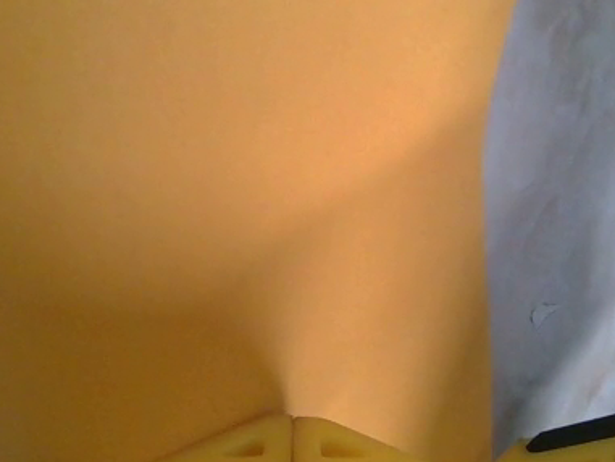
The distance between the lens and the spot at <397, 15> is 10 centimetres.
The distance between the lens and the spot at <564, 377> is 18 centimetres.
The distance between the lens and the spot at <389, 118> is 10 centimetres.
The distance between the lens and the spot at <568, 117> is 15 centimetres.
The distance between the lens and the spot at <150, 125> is 7 centimetres.
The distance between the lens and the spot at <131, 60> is 7 centimetres.
